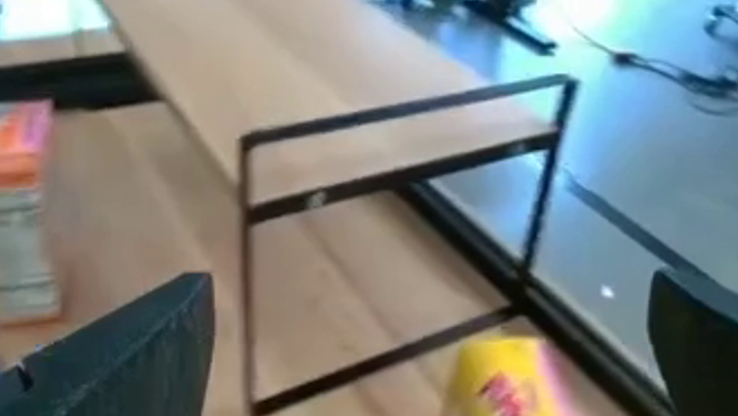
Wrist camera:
Operator: What is the distance between the camera and point x=665, y=204?
Robot: 2.3 m
Operator: How far is point x=457, y=41 from where the picture was taken?
Robot: 3.3 m
Operator: So how far away from us is point x=582, y=280 in this picture?
Robot: 1.9 m
